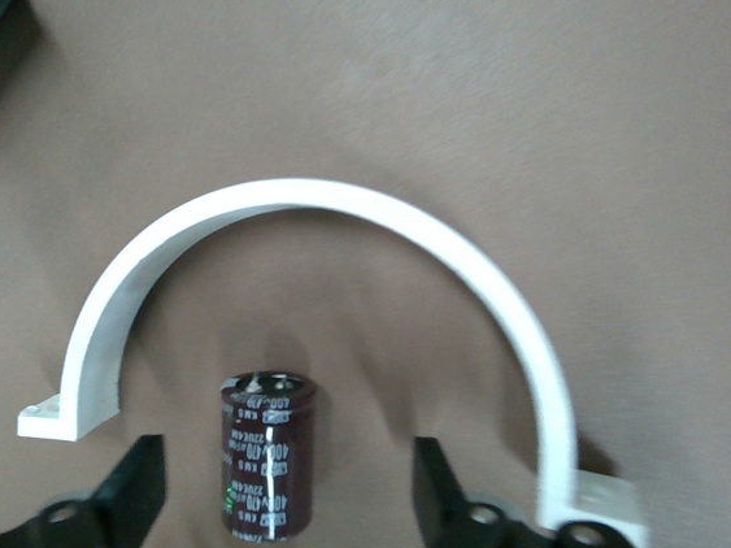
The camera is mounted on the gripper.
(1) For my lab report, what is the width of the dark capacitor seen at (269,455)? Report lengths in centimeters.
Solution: Roughly 2.7 centimeters.
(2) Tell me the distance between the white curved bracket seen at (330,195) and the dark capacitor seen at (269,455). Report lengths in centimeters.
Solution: Roughly 7.7 centimeters.
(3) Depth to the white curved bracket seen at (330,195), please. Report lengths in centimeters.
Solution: Roughly 14.0 centimeters.
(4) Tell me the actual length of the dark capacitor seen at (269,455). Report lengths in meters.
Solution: Roughly 0.051 meters.
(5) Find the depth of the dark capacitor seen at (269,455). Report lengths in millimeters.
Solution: Roughly 147 millimeters.
